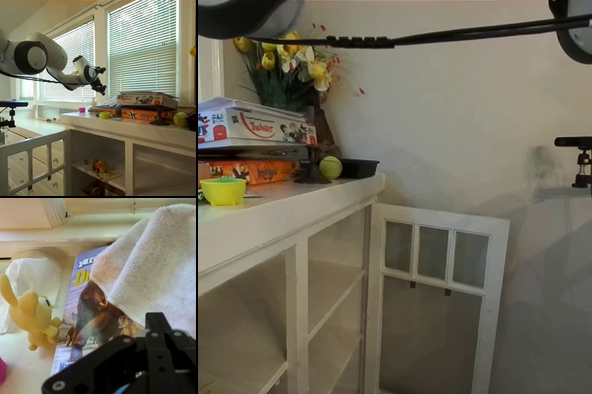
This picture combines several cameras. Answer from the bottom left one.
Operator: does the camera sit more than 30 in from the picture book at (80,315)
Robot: no
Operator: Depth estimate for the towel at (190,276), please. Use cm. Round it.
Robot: Somewhere near 24 cm.
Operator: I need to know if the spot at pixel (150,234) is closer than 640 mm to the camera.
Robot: yes
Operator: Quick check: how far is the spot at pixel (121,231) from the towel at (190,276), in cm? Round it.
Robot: Roughly 16 cm.
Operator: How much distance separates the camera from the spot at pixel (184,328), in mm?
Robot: 216 mm from the camera.
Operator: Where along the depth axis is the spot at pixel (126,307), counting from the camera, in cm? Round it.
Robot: 25 cm.
